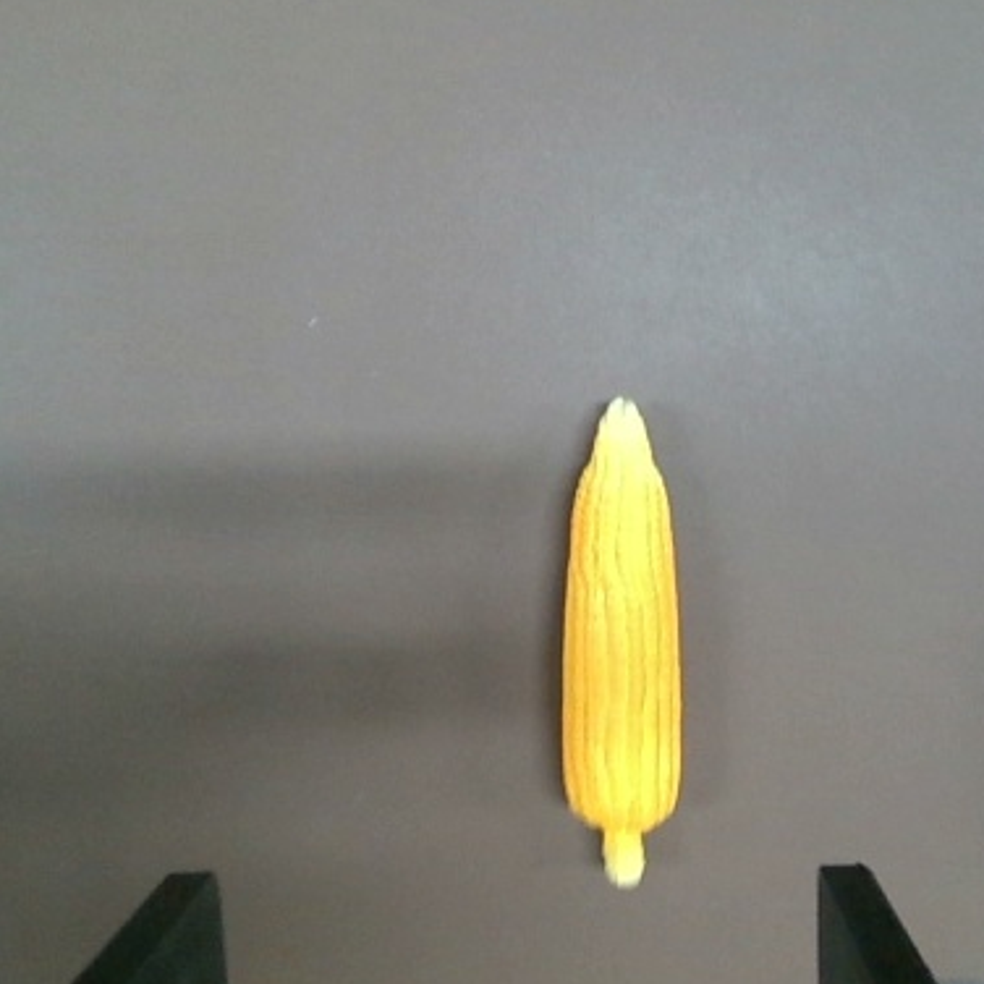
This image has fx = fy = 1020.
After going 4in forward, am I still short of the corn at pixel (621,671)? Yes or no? yes
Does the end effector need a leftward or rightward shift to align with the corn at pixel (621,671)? right
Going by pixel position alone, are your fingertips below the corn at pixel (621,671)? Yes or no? yes
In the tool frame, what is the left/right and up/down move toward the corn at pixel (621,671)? right 1.0in, down 1.3in
